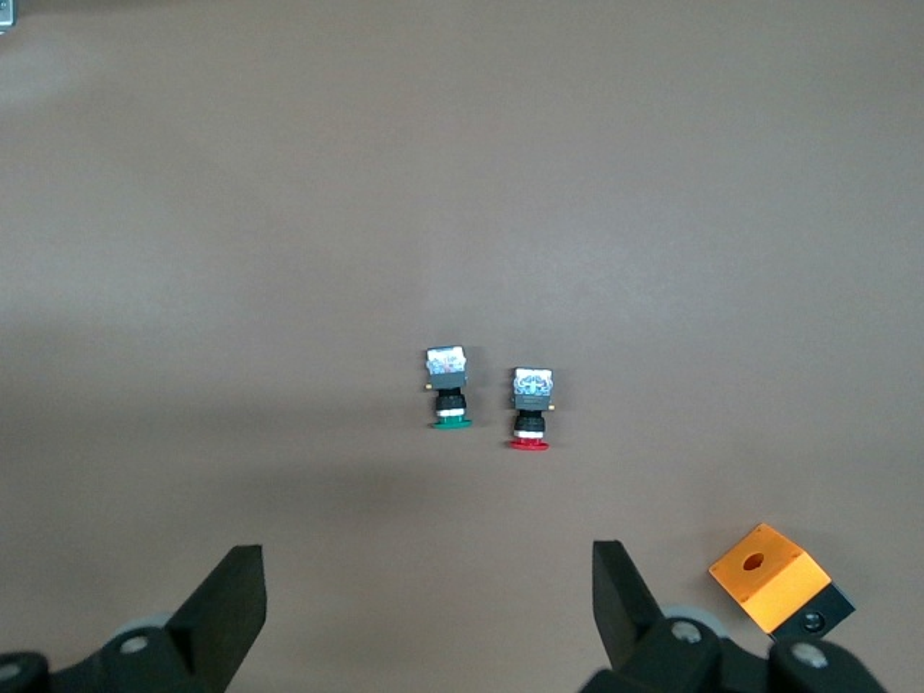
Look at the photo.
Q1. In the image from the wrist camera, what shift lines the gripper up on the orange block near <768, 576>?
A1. 27.2 cm to the right / 17.0 cm down

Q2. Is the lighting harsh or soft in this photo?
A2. Soft, with faint shadows

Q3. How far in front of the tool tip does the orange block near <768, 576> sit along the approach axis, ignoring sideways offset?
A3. ~28.8 cm

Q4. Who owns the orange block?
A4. The photo can't show who owns it.

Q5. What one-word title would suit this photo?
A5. Components

